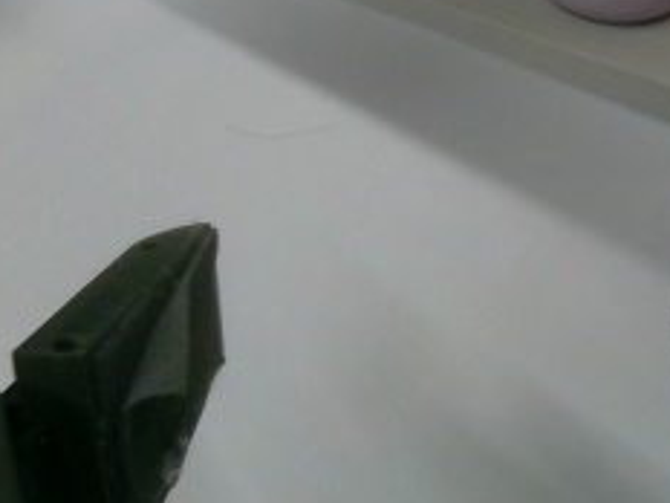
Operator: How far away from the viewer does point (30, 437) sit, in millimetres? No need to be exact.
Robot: around 68 mm
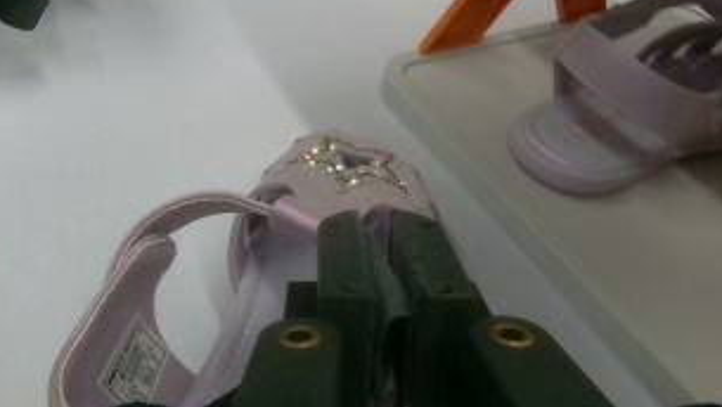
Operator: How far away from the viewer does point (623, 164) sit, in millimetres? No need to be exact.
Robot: around 226 mm
